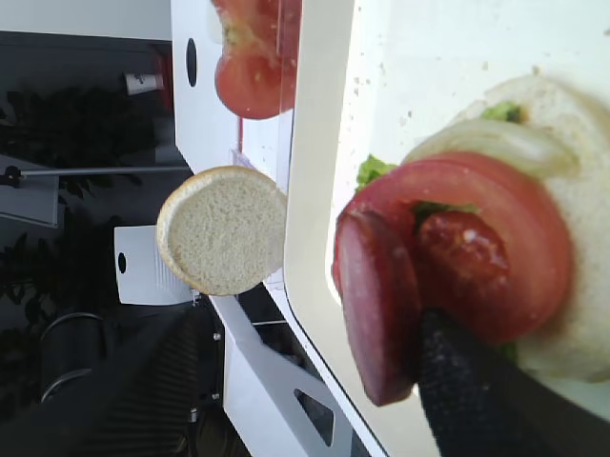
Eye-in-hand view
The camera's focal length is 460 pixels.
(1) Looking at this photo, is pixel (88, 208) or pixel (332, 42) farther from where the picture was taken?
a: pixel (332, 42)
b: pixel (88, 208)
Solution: b
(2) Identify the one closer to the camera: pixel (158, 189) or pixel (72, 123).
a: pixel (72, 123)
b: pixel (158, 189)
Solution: a
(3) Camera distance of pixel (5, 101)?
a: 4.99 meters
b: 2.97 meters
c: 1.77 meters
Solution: b
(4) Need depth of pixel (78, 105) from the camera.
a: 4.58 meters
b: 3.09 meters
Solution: b
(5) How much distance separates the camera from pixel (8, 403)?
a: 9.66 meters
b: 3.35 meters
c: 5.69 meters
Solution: b
